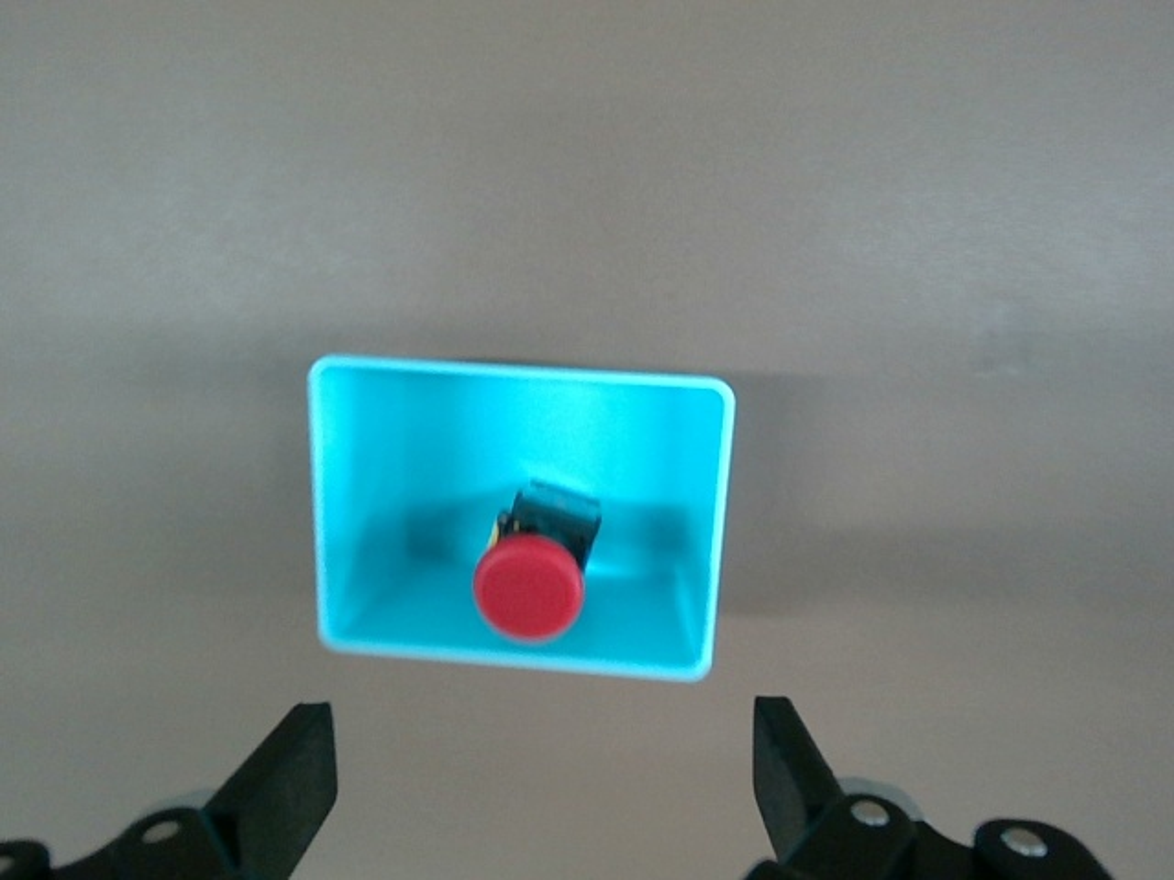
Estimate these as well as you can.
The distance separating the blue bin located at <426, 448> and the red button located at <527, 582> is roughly 0.103 m.
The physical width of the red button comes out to 0.037 m.
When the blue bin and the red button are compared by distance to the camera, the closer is the red button.
